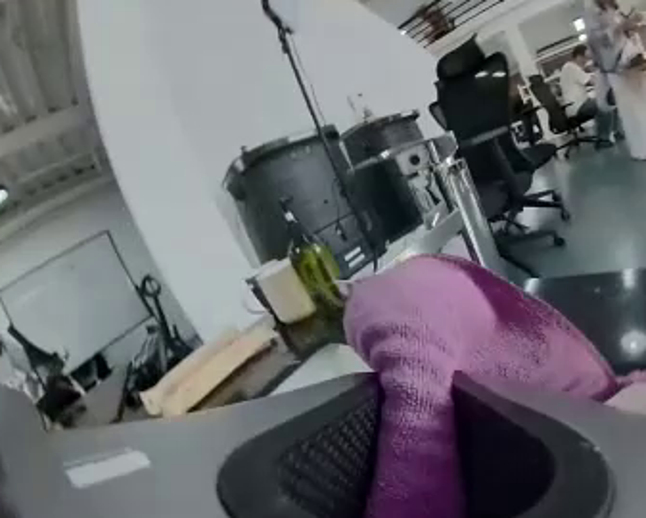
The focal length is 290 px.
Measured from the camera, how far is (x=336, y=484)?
8.4cm

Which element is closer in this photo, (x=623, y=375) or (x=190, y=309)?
(x=623, y=375)

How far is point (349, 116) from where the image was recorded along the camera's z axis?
1979 mm

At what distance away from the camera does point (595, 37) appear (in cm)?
111.1

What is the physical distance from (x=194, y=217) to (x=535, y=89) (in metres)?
3.837

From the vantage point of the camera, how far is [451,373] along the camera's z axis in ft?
0.312

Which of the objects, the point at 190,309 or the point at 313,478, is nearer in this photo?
the point at 313,478

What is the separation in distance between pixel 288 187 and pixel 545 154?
1.420 m

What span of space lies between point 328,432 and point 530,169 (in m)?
1.360

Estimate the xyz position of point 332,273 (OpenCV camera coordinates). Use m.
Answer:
(0.013, 0.021, 0.422)

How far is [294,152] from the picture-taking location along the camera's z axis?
126.9 cm

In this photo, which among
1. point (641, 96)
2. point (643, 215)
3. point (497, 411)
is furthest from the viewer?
point (641, 96)

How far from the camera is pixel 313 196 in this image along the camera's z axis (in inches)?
51.37

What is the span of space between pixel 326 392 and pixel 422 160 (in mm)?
185

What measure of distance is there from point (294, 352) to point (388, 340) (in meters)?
0.328

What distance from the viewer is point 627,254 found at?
2.532 ft

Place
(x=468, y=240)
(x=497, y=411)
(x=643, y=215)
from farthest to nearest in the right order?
1. (x=643, y=215)
2. (x=468, y=240)
3. (x=497, y=411)

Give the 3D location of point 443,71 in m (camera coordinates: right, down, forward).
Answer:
(0.587, -1.004, 1.257)

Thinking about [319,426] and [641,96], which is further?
[641,96]

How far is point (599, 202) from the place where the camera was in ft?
4.061

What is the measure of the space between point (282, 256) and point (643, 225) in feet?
5.789

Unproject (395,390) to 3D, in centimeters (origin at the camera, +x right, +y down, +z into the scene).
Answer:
(2.4, 4.8, 9.8)

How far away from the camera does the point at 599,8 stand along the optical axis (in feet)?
3.153
